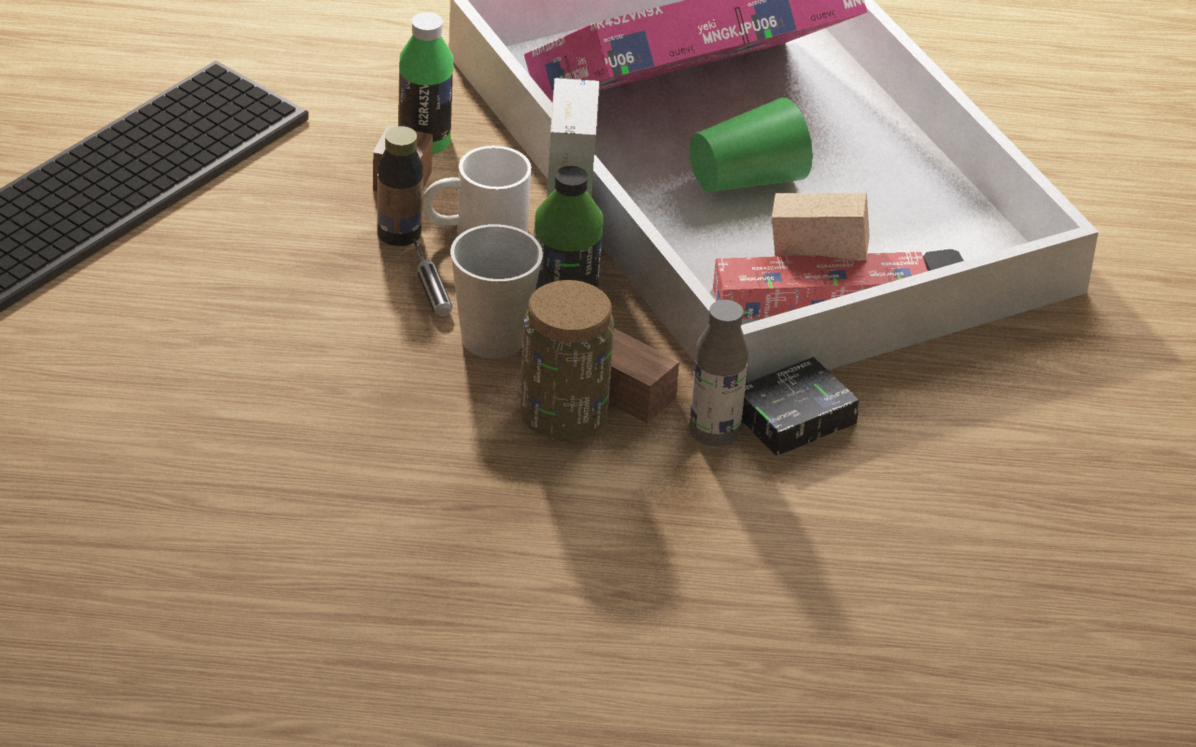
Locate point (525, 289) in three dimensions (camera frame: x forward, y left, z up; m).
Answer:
(3.180, 0.066, 0.077)

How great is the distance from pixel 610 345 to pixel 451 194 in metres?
0.385

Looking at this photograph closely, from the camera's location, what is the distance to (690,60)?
3453 millimetres

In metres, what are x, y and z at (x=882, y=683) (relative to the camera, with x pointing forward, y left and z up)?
(2.933, -0.240, -0.262)

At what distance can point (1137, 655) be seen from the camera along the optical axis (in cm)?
297.4

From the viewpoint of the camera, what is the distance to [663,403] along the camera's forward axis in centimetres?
318.5

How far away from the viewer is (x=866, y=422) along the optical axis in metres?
3.190

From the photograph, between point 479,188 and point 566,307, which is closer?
point 566,307

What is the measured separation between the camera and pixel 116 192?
336.7 centimetres

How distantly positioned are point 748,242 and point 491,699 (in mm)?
675

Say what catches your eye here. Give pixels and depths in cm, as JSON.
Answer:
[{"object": "jar", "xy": [566, 360], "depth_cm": 308.0}, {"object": "box", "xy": [804, 279], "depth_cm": 328.3}]

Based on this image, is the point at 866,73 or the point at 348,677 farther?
the point at 866,73

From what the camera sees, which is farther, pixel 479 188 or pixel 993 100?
pixel 993 100

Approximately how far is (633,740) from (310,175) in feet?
2.688

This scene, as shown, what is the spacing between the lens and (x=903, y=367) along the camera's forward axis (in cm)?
325.4

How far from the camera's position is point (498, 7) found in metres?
3.578

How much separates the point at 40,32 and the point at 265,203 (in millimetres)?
373

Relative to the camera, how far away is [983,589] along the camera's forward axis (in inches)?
119.18
